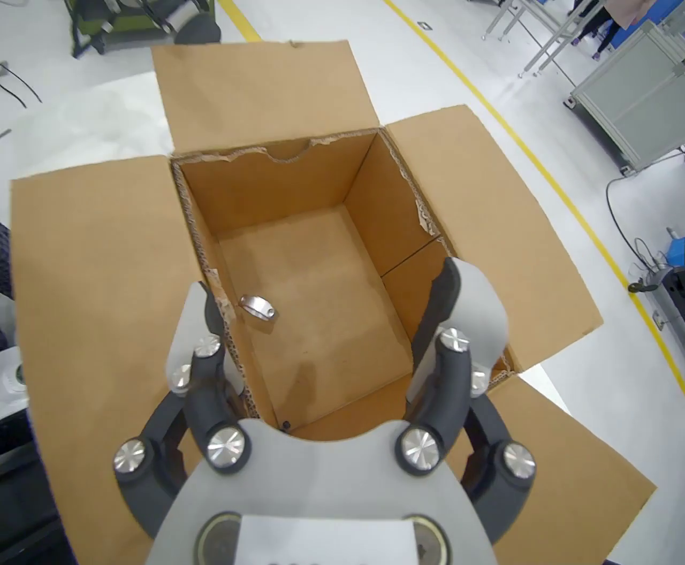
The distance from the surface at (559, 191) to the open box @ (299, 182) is 2267 millimeters.
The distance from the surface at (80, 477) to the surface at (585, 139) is 3487 millimeters.
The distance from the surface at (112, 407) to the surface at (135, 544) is 84 millimeters.
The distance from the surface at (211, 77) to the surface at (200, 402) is 307 millimeters.
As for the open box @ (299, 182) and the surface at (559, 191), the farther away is the surface at (559, 191).
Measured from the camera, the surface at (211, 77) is 250 millimeters away.
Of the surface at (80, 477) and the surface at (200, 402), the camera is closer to the surface at (200, 402).
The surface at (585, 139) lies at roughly 2113 millimeters from the camera.
